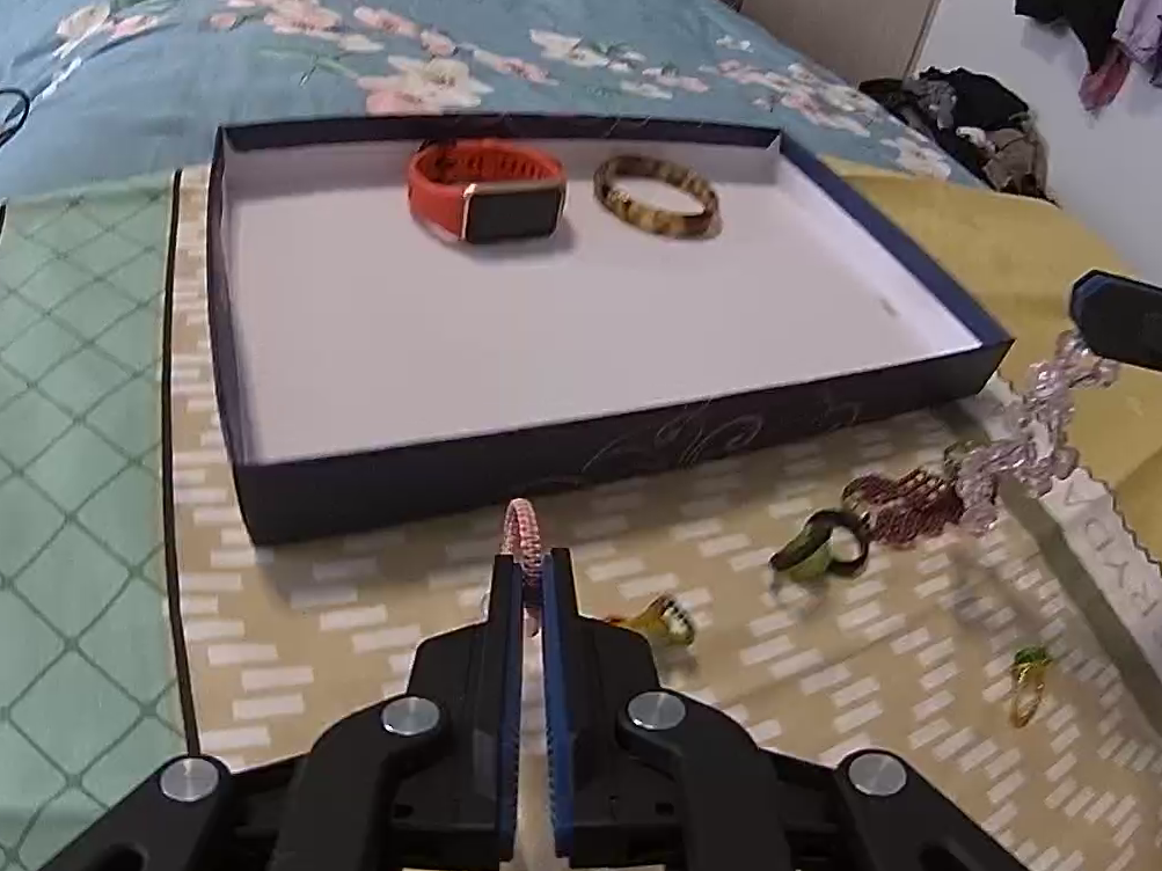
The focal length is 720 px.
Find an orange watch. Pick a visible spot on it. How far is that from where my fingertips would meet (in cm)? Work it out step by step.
Where the fingertips would meet: pixel (524, 576), depth ≈ 13.1 cm
Orange watch: pixel (475, 190), depth ≈ 26.1 cm
Ahead = object depth − fingertip depth = 26.1 − 13.1 = 13.0 cm
Right of the fingertips ≈ -1.9 cm
Down from the fingertips ≈ -11.0 cm
Total distance = √(ahead² + right² + down²) = √(13.0² + (-1.9)² + (-11.0)²) = 17.1 cm
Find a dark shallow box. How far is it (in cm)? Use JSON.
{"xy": [399, 373], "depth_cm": 22.1}
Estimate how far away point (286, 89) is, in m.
0.48
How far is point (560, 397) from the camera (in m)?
0.23
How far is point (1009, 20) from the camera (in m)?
1.38
